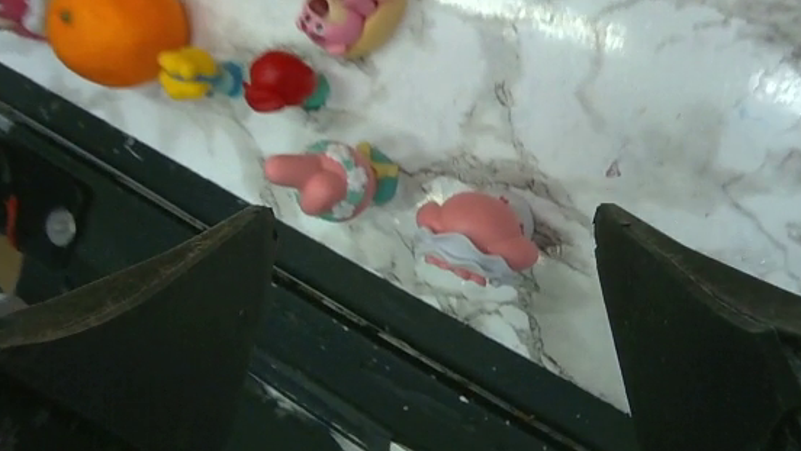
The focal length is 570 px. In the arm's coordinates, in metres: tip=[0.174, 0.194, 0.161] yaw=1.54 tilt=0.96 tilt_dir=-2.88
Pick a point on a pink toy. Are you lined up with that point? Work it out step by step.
Pink toy: pixel (475, 235)
Spot straight below the gripper: (555, 191)
Offset right in the image ≈ -0.023 m
Offset up in the image ≈ -0.017 m
Image right, in the arm's axes = (cos(yaw), sin(yaw)) = (cos(1.54), sin(1.54)) = (0.031, 1.000)
Image up, in the arm's axes = (-sin(yaw), cos(yaw)) = (-1.000, 0.031)
Move = offset right × image right + offset up × image up = -0.023 × (0.031, 1.000) + (-0.017) × (-1.000, 0.031) = (0.016, -0.024) m
Target = tip + move = (0.174, 0.194) + (0.016, -0.024) = (0.190, 0.170) m
Distance to move = √(0.016² + (-0.024)²) = 0.029 m
Lined up (within 0.02 m)? 0.029 ≥ 0.02, so no
